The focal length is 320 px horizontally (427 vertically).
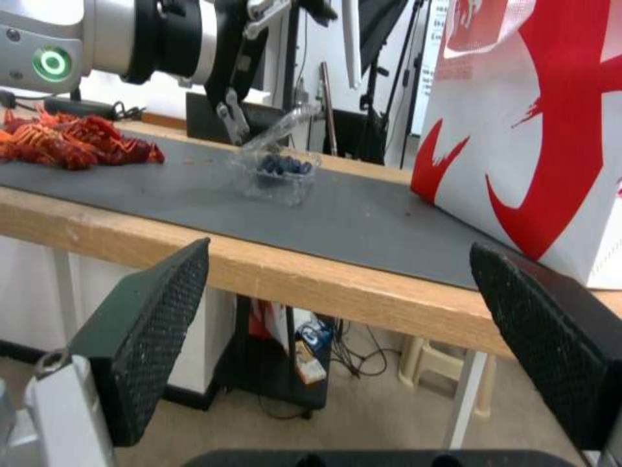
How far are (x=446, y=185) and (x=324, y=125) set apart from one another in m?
2.36

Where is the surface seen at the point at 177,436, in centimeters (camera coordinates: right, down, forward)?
(-45.1, 49.5, 105.1)

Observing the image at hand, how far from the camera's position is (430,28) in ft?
7.79

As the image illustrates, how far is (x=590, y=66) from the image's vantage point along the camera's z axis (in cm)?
28.0

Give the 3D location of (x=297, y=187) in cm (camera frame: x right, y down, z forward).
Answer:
(-1.8, -4.7, 38.0)

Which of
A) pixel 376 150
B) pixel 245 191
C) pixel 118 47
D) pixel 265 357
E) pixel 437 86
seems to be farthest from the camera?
pixel 376 150

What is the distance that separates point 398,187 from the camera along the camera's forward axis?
0.60 metres

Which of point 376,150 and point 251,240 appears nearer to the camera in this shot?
point 251,240

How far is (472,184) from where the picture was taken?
0.41m

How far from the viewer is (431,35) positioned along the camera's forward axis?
238.6 cm

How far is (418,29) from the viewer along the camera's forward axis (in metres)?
2.41

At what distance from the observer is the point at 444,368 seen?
1402mm

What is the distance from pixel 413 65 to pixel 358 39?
4.638 feet

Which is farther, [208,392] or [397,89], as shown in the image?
[397,89]

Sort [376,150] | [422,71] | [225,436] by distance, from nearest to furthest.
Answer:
[225,436] < [376,150] < [422,71]

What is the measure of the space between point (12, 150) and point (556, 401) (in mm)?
496

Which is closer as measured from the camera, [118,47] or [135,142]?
[118,47]

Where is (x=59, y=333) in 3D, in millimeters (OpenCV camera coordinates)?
(-935, 260, 1152)

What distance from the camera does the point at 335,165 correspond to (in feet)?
2.35

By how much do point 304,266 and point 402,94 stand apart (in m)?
2.57

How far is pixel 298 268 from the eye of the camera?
0.796 ft

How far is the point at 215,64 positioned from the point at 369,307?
0.726 feet

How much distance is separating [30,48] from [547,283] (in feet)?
1.02
